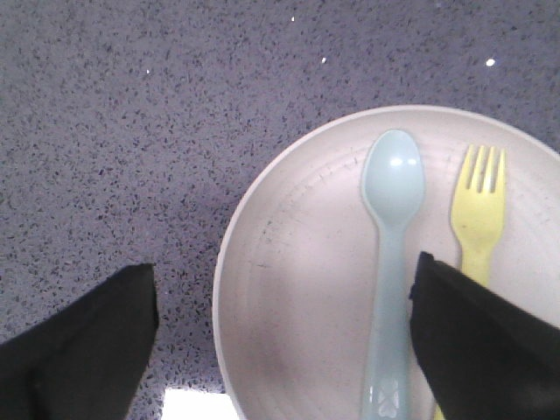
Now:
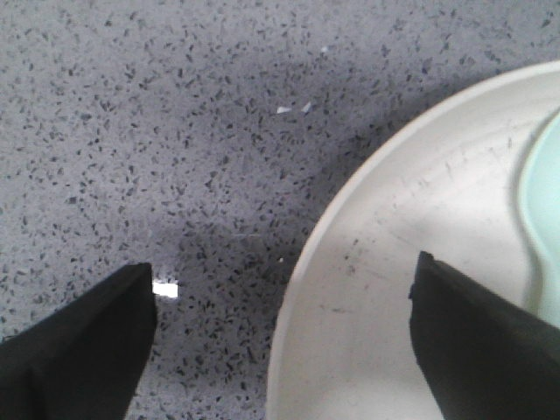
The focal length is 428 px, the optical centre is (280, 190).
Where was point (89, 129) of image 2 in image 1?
[114, 172]
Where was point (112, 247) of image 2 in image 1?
[126, 239]
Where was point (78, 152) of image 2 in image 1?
[107, 186]
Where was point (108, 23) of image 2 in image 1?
[126, 114]
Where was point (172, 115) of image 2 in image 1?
[163, 161]
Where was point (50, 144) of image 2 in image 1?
[91, 183]
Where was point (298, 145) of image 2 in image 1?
[236, 172]
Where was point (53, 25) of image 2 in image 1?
[95, 118]
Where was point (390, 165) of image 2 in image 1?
[281, 173]
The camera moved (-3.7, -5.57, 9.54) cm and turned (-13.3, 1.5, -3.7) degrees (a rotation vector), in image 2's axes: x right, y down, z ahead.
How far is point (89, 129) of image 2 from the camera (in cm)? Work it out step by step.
Same point in image 1: (114, 172)
Lens distortion: small
Without the rotation = (114, 172) rotated by (13.3, -1.5, 3.7) degrees = (99, 57)
Disparity in y = 57 − 129 = -72 px
Pixels from centre = 57 − 190 = -133 px
Depth = (focal length × move down − pixels from centre × move ahead) ÷ disparity = (428 × (-5.57) − (-133) × 9.54) ÷ (-72) = (-2383.96 − (-1268.82)) ÷ (-72) = -1115.14 ÷ (-72) = 15.5 cm
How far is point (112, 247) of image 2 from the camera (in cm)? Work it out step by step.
Same point in image 1: (126, 239)
Lens distortion: small
Without the rotation = (126, 239) rotated by (13.3, -1.5, 3.7) degrees = (113, 129)
Disparity in y = 129 − 247 = -118 px
Pixels from centre = 129 − 190 = -61 px
Depth = (focal length × move down − pixels from centre × move ahead) ÷ disparity = (428 × (-5.57) − (-61) × 9.54) ÷ (-118) = (-2383.96 − (-581.94)) ÷ (-118) = -1802.02 ÷ (-118) = 15.3 cm
